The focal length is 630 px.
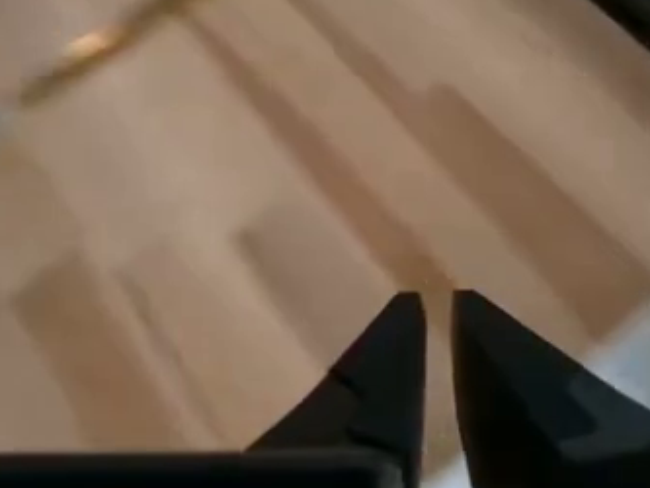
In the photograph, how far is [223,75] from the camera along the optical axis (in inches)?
11.45

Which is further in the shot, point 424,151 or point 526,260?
point 424,151

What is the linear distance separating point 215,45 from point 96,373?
15.4 centimetres

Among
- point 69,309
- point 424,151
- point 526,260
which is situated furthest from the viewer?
point 69,309

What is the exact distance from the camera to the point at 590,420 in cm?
6.1

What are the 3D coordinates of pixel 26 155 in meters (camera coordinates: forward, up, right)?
(0.305, 0.042, -0.139)

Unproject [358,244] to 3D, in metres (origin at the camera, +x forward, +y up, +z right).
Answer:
(0.256, 0.000, 0.014)

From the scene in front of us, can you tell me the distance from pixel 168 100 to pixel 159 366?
0.391 feet

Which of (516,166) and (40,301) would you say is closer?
(516,166)

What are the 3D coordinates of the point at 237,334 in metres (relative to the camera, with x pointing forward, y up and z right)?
(0.259, -0.036, -0.034)

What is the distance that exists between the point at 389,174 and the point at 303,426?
0.673ft

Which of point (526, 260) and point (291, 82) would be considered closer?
point (526, 260)

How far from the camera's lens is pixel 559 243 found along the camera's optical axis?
0.778ft

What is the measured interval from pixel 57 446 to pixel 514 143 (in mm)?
220

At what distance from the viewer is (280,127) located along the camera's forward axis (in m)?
0.278

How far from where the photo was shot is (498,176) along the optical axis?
0.817ft

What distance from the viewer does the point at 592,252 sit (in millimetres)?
233

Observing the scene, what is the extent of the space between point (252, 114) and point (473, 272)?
12.0cm

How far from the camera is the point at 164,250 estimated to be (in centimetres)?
27.6

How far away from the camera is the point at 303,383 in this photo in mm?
248

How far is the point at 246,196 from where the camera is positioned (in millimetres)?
273

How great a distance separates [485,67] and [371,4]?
0.061m

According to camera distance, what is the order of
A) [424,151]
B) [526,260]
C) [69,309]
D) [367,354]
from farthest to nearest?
[69,309], [424,151], [526,260], [367,354]
